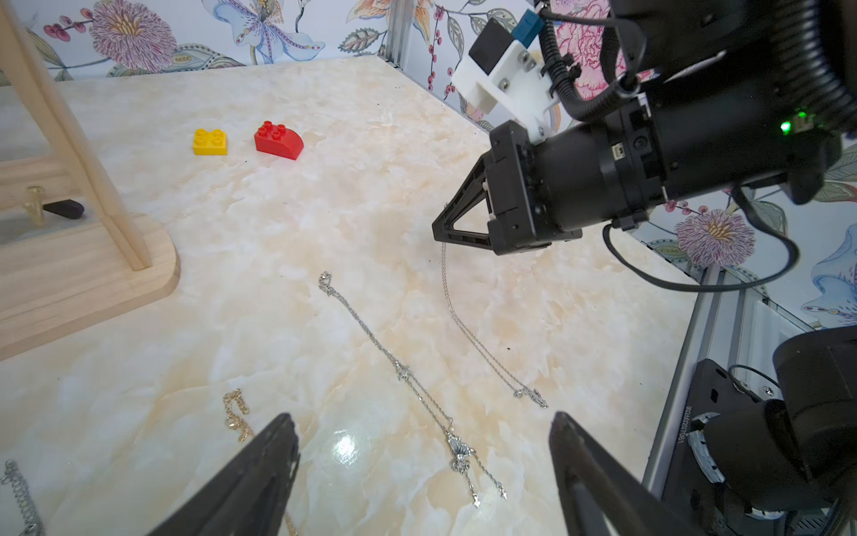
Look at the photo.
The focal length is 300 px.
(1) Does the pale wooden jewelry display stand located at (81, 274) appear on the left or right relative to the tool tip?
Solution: left
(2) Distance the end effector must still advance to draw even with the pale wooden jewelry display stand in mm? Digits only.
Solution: 131
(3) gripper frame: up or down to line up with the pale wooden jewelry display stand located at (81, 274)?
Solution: down
